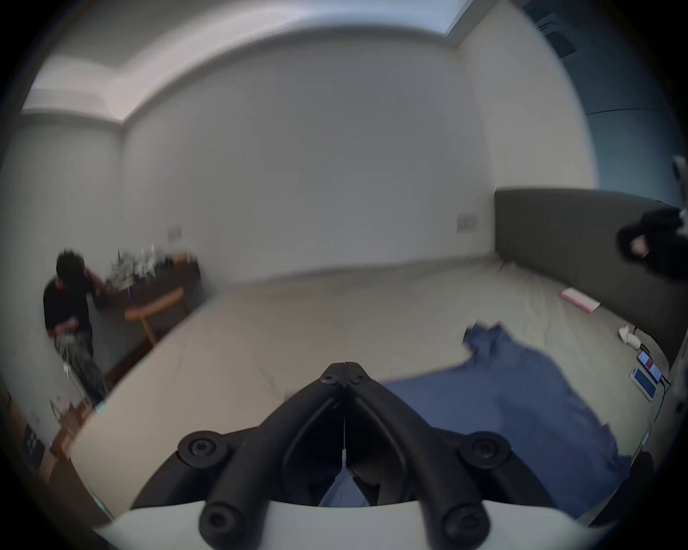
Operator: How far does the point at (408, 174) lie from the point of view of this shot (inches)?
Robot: About 44.6 in
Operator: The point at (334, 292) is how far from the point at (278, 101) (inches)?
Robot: About 49.6 in
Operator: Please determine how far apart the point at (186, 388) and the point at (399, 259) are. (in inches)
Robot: About 50.8 in
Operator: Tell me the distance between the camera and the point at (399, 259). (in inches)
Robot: About 51.8 in
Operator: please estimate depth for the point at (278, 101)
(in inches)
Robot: About 37.4 in
